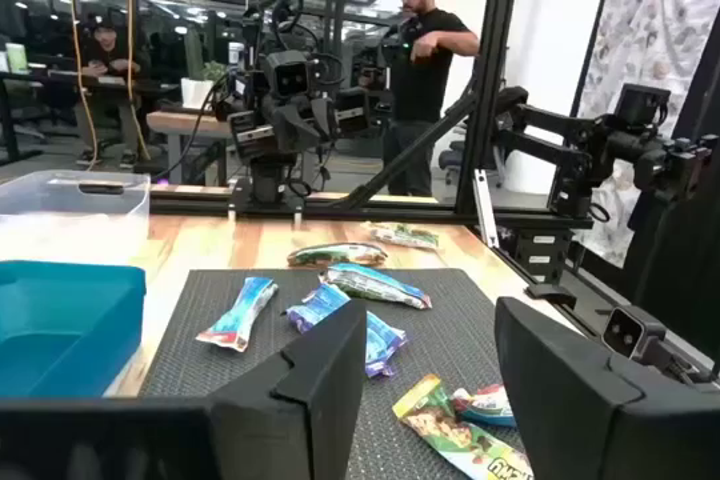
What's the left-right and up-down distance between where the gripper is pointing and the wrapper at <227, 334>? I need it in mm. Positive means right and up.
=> (-161, -151)
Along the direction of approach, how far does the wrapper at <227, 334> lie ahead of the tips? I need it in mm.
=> 237
